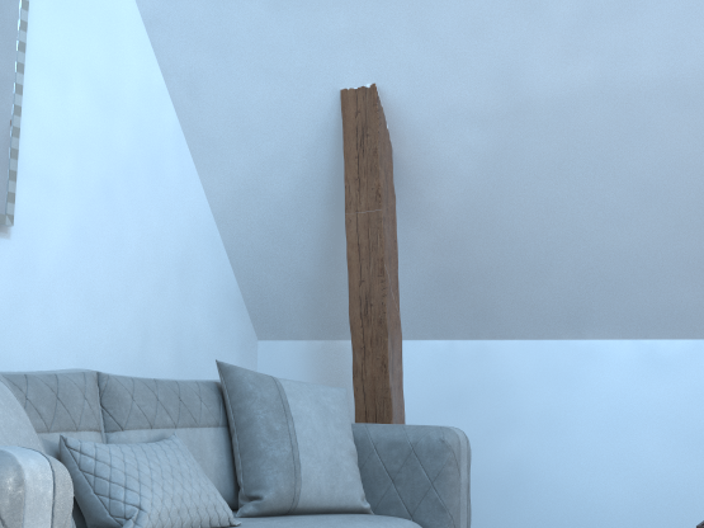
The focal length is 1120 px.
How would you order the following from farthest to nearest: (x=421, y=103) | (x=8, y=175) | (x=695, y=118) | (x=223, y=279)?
1. (x=223, y=279)
2. (x=421, y=103)
3. (x=695, y=118)
4. (x=8, y=175)

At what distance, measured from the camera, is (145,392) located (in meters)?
3.29

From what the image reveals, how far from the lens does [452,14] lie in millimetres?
3956

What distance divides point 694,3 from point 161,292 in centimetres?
228

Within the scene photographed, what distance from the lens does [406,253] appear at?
4.63 m

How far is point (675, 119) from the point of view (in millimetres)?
3910

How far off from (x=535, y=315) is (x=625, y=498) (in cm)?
79

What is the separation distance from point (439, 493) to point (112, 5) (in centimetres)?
216

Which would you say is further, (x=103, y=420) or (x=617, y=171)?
(x=617, y=171)

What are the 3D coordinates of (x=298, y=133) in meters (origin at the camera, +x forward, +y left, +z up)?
(4.46, 0.21, 0.52)

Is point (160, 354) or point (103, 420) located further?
point (160, 354)

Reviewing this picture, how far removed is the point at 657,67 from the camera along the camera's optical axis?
382 cm

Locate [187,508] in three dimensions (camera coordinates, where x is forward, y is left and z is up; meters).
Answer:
(2.93, 0.42, -0.63)

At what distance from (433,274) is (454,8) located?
3.88ft

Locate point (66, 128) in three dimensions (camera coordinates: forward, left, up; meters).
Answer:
(3.96, 1.01, 0.48)

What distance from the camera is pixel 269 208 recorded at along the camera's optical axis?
473 centimetres

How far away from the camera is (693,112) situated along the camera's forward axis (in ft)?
12.7

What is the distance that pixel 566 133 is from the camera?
4.08 meters

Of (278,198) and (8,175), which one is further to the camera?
(278,198)

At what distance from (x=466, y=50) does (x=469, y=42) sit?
0.11ft

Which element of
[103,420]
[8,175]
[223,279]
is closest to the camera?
[103,420]

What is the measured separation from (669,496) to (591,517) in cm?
32

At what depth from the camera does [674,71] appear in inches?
150
